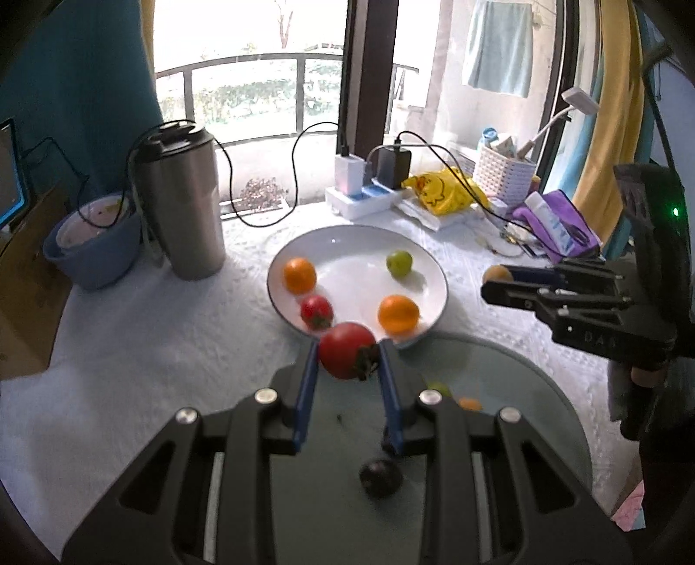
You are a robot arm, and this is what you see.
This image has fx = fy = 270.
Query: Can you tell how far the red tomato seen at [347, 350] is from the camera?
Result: 10.9 cm.
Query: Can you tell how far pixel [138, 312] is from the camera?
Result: 22.8 cm.
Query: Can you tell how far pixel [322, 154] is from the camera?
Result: 170.9 cm.
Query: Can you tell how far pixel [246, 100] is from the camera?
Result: 139.1 cm.
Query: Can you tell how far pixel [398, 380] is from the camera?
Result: 8.9 cm.
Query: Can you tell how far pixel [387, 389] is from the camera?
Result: 9.0 cm.
